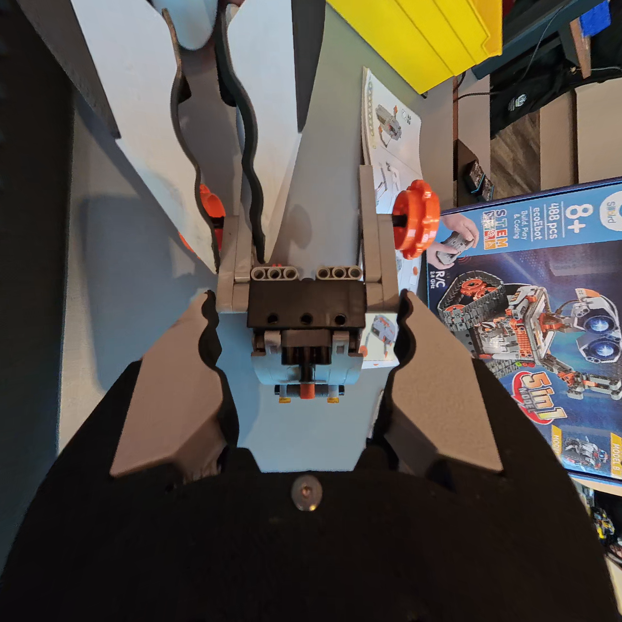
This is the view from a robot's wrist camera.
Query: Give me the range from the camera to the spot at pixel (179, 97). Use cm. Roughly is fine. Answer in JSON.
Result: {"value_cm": 11}
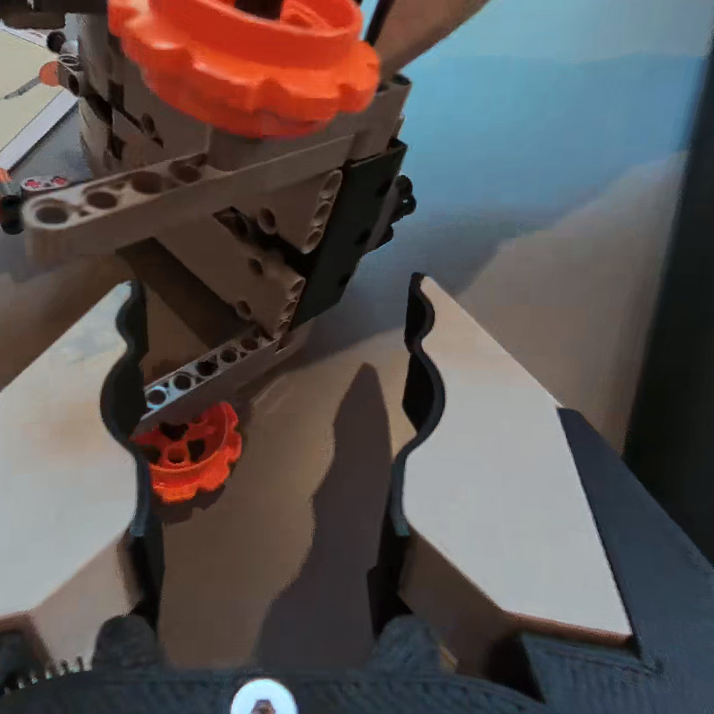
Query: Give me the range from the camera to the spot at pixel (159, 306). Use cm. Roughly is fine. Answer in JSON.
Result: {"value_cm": 19}
